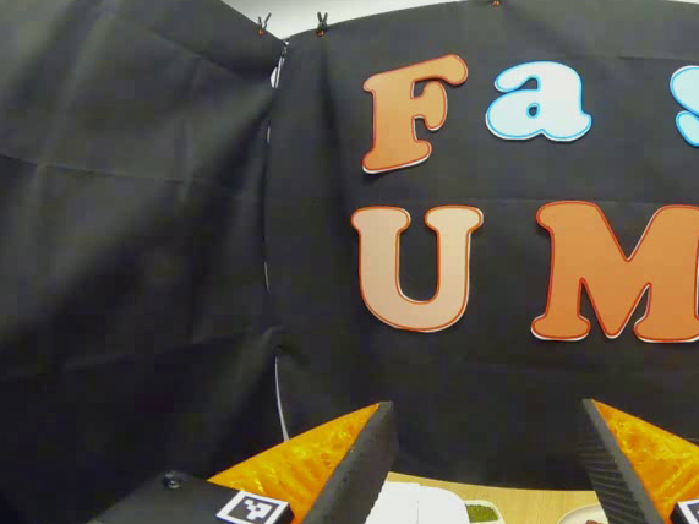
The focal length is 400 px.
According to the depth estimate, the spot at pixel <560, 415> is 0.665 m from the camera.
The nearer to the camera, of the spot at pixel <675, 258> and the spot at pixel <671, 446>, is the spot at pixel <671, 446>.
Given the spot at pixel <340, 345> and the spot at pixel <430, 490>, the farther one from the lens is the spot at pixel <340, 345>.
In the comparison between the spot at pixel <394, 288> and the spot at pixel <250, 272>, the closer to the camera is the spot at pixel <394, 288>.
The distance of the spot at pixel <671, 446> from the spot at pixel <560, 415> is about 0.735 m.
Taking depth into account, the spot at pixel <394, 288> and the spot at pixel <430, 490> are 0.540 m apart.
